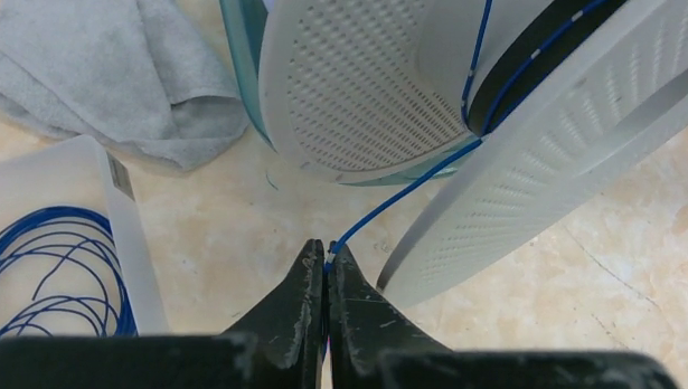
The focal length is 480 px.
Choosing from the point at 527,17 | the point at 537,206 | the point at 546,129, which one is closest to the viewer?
the point at 546,129

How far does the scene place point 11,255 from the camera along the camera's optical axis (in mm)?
346

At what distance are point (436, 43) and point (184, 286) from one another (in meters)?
0.273

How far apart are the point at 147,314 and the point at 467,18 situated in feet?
0.896

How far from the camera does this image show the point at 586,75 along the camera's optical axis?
3.14 inches

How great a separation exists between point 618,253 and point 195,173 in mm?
329

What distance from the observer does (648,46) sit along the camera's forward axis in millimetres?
86

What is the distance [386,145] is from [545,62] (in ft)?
0.273

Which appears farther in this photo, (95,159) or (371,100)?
(95,159)

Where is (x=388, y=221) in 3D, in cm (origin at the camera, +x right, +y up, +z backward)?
(3.4, -2.1, -37.1)

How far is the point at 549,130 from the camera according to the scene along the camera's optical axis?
0.305 feet

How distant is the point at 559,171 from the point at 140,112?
1.059 ft

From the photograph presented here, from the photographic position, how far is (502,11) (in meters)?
0.135

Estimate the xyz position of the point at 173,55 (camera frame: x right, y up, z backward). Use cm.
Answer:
(-13.2, 10.8, -36.7)

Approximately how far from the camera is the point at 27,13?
39.3 cm

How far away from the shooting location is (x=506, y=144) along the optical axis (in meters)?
0.086

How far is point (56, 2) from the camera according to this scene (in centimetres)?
39.5

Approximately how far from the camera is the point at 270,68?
0.423 ft

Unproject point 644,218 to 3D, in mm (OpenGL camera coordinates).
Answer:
(231, -19, -378)

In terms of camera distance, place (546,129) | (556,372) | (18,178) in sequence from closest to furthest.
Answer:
1. (556,372)
2. (546,129)
3. (18,178)

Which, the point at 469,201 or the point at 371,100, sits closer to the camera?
the point at 469,201

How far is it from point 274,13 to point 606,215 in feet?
1.135
